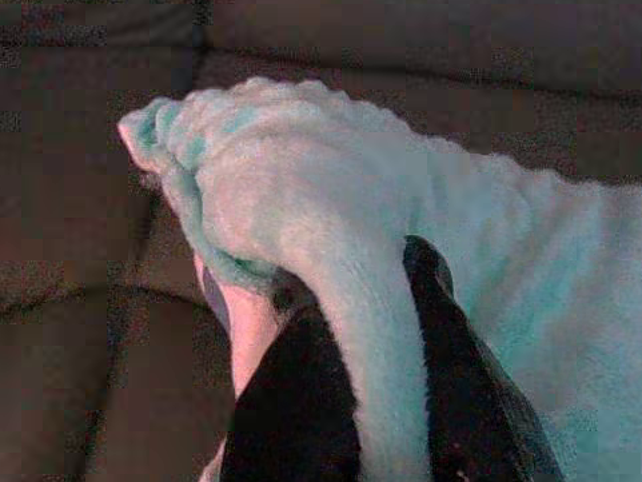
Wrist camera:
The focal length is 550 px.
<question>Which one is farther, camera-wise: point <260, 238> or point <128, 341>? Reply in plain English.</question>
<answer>Looks like point <128, 341>.</answer>
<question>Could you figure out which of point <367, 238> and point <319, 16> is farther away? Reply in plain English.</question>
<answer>Point <319, 16> is the farther one.</answer>
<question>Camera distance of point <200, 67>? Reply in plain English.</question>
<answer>I'd say 49.8 cm.</answer>
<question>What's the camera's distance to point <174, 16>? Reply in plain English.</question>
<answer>The depth is 49.5 cm.</answer>
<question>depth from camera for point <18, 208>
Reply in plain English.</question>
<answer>Somewhere near 38.6 cm.</answer>
